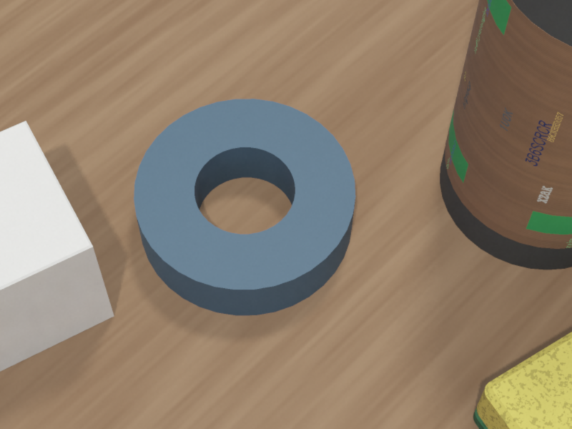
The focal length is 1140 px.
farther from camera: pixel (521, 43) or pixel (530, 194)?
Looking at pixel (521, 43) and pixel (530, 194), the one further back is pixel (530, 194).

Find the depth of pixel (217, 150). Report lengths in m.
Measured from the camera, pixel (217, 150) is 0.369 m away.

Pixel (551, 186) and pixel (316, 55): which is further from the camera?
As for pixel (551, 186) and pixel (316, 55), the farther away is pixel (316, 55).

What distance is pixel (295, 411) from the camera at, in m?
Pixel (295, 411) has a depth from the camera of 0.346 m.

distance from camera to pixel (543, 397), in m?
The range from the camera to pixel (543, 397) is 0.322 m.

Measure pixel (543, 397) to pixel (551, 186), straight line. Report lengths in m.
The real-world distance between pixel (543, 397) and pixel (551, 186) is approximately 0.060 m.

